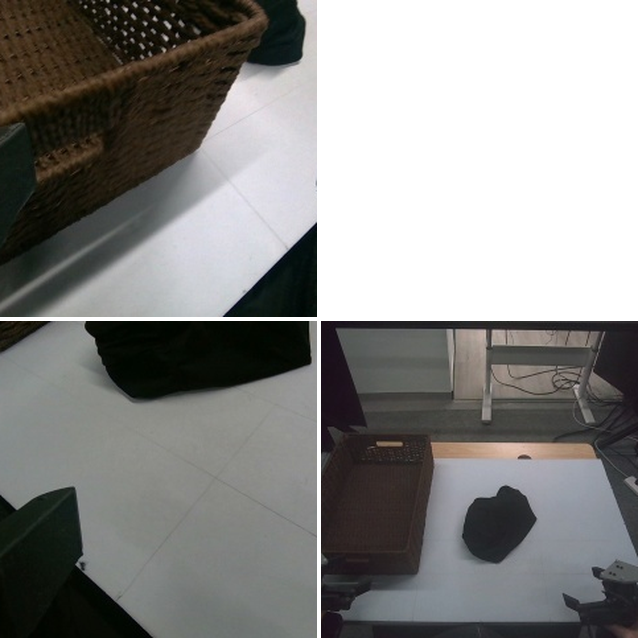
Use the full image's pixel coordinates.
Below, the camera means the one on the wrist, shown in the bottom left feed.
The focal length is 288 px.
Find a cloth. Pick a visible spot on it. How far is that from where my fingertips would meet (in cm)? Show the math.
Where the fingertips would meet: pixel (213, 495), depth ≈ 11.2 cm
Cloth: pixel (202, 352), depth ≈ 25.9 cm
Ahead = object depth - fingertip depth = 25.9 - 11.2 = 14.7 cm
Right of the fingertips ≈ 0.2 cm
Down from the fingertips ≈ -12.2 cm
Distance = sqrt(ahead^2 + right^2 + down^2) = sqrt(14.7^2 + 0.2^2 + (-12.2)^2) = 19.1 cm
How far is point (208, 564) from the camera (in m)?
0.19
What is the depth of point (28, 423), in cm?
27.1
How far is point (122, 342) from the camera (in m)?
0.26
